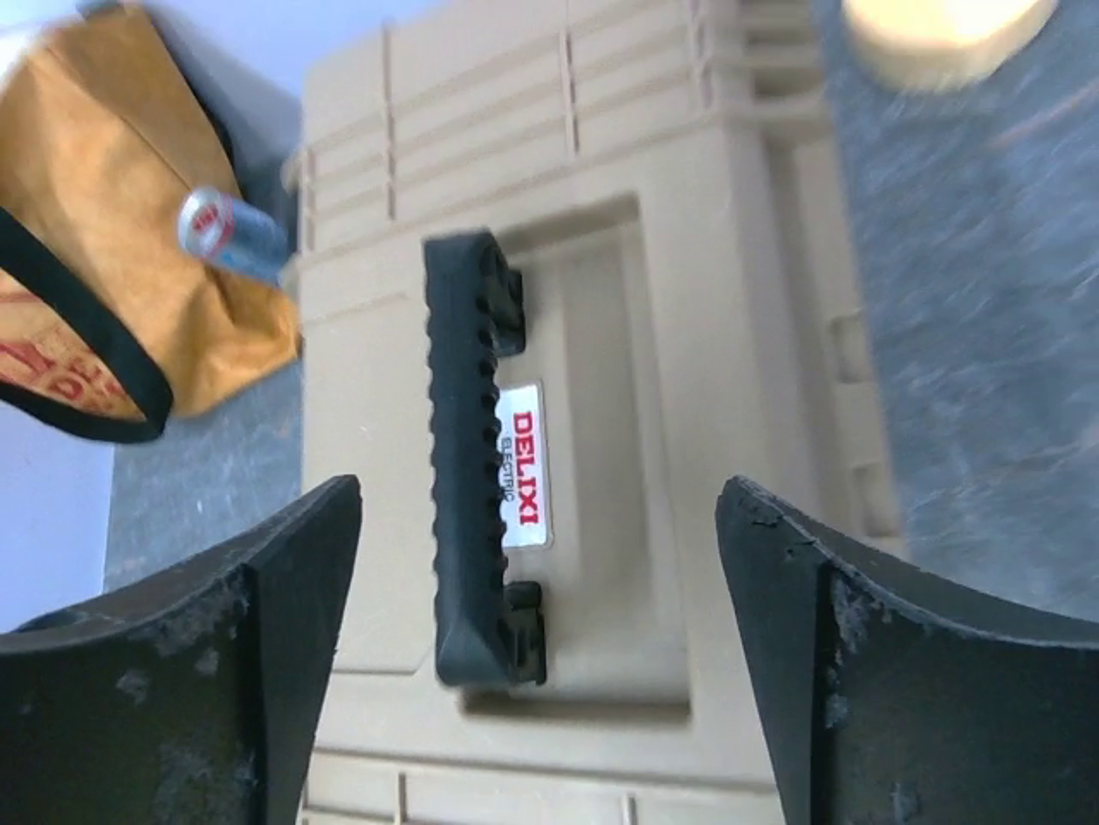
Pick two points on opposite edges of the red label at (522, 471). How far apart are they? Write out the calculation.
Actual size ≈ 5.8 cm
Opposite edges: (518, 386), (527, 547)
Apparent size = √((527 − 518)² + (547 − 386)²) = 161 px
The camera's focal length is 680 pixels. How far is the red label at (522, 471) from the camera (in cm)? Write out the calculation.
Depth = focal length × actual size ÷ apparent size = 680 × 5.8 ÷ 161 = 24.5 cm
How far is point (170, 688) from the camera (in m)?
0.07
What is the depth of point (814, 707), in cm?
10.0
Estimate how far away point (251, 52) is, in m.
0.56
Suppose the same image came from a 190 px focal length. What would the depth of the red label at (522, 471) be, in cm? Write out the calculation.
Depth = focal length × actual size ÷ apparent size = 190 × 5.8 ÷ 161 = 6.8 cm
